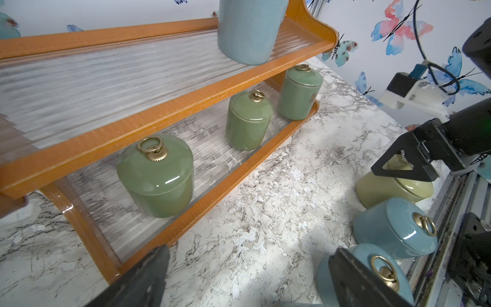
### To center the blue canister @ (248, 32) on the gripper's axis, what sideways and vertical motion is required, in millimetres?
right 1 mm and up 117 mm

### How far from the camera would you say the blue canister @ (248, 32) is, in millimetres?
around 195 mm

